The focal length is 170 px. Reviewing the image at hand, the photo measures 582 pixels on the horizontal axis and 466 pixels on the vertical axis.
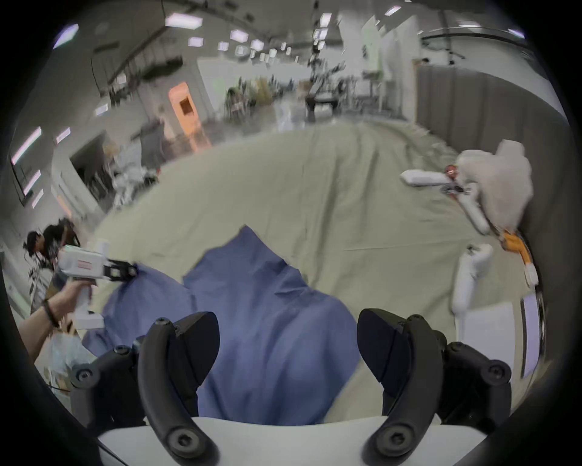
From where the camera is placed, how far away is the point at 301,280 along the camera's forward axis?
248 millimetres

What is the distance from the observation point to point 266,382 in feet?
0.524

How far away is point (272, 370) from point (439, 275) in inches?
10.84

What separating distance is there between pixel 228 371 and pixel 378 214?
1.177 ft

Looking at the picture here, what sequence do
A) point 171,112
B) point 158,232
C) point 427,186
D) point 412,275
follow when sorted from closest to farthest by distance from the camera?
point 412,275 < point 427,186 < point 158,232 < point 171,112

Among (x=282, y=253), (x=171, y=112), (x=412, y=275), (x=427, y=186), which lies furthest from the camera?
(x=171, y=112)

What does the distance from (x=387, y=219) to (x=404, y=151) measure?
0.328 meters

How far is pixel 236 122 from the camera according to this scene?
4223 millimetres

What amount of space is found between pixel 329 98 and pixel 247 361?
3.980 metres

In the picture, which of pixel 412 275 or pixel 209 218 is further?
pixel 209 218

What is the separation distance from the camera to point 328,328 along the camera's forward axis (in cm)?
19.2

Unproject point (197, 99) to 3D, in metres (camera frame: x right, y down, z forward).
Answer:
(-3.606, -5.142, 4.621)

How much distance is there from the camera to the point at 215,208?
1.378ft

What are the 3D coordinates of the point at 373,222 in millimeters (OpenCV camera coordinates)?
(150, -21, 292)

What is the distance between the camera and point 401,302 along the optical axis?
0.637 feet

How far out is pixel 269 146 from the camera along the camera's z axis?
2.157 ft

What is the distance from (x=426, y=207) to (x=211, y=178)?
2.136ft

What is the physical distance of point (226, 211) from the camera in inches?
15.81

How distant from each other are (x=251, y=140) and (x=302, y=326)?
0.861 meters

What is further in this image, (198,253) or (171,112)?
(171,112)

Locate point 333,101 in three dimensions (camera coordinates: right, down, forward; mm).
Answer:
(858, -2700, 2796)

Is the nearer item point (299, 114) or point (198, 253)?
point (198, 253)

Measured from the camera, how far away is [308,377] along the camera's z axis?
0.156 meters
